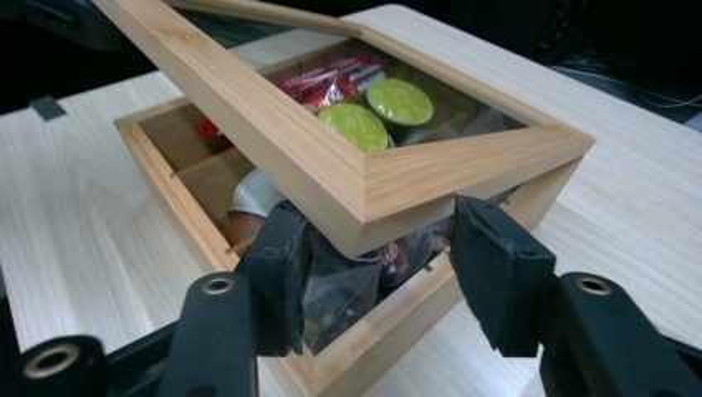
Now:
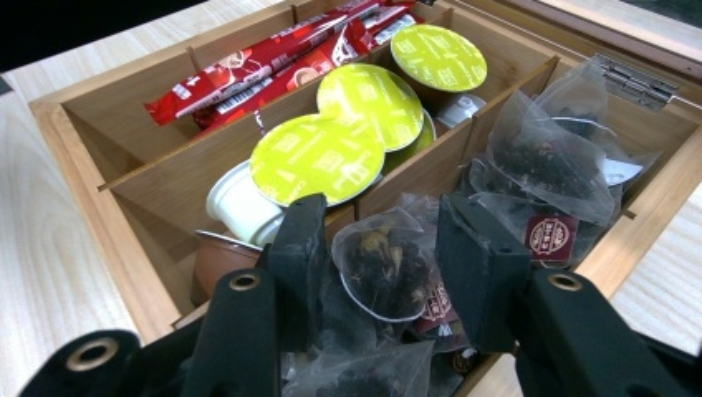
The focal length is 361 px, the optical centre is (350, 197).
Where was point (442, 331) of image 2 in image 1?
[392, 269]
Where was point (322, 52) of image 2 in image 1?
[319, 94]
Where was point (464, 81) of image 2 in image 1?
[416, 118]
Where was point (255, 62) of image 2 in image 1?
hidden
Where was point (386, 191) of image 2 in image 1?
hidden
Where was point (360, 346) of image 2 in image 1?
[339, 275]
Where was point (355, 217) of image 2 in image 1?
hidden
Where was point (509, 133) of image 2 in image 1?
hidden
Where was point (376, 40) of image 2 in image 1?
[357, 88]
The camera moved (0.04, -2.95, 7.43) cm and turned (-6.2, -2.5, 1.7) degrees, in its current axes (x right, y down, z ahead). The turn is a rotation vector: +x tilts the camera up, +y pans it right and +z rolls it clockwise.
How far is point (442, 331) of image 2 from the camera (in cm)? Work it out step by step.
Same point in image 1: (392, 269)
Lens distortion: small
With the camera's turn undone = (392, 269) rotated by (6.2, 2.5, -1.7) degrees = (409, 228)
Disparity in y = 228 - 331 = -103 px
Pixels from centre = 228 - 197 = 31 px
Depth = (focal length * move down - pixels from centre * move ahead) / disparity = (361 * (-2.95) - 31 * 7.43) / (-103) = (-1064.95 - 230.33) / (-103) = -1295.28 / (-103) = 12.6 cm
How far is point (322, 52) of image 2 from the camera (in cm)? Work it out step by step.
Same point in image 1: (319, 94)
Lens distortion: small
With the camera's turn undone = (319, 94) rotated by (6.2, 2.5, -1.7) degrees = (330, 51)
Disparity in x = 330 - 322 = 8 px, too small to triangulate
Depth by eye ≈ 18.9 cm
